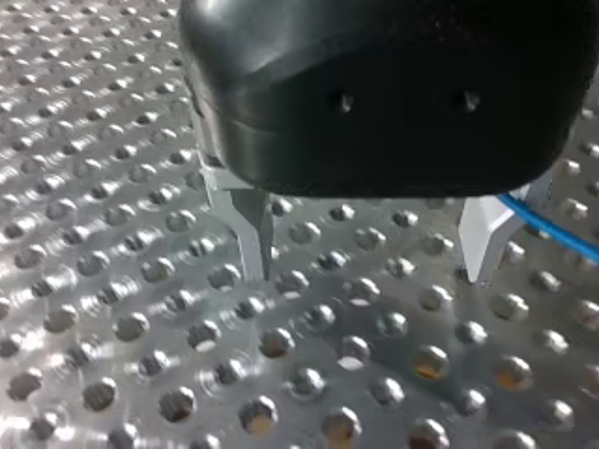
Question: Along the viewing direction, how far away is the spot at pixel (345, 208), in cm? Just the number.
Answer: 18.2

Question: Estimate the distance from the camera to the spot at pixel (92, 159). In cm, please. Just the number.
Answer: 20.6

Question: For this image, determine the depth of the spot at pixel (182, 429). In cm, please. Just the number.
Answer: 13.7

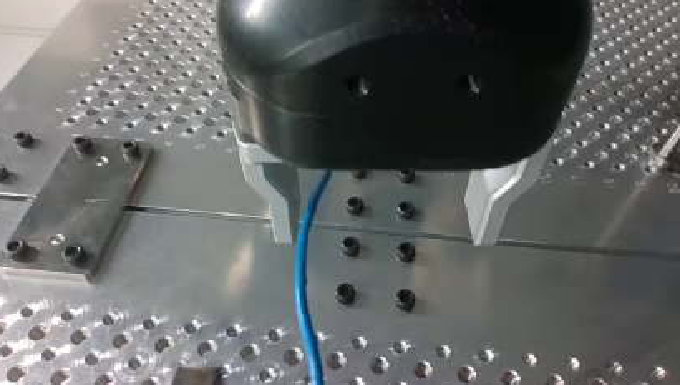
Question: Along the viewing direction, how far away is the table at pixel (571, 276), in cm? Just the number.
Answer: 26.7

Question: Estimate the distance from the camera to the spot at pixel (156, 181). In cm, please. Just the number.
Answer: 30.5

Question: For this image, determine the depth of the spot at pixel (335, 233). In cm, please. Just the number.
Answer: 28.2

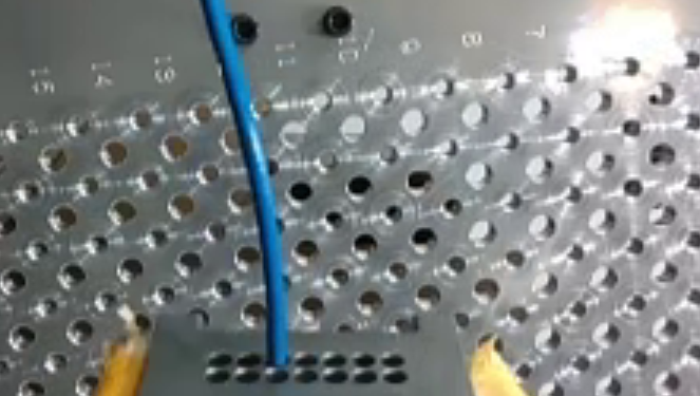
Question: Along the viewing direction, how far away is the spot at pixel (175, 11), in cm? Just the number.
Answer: 30.5

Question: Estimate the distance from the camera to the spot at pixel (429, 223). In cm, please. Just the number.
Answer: 32.2

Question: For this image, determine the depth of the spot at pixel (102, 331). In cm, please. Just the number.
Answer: 32.0

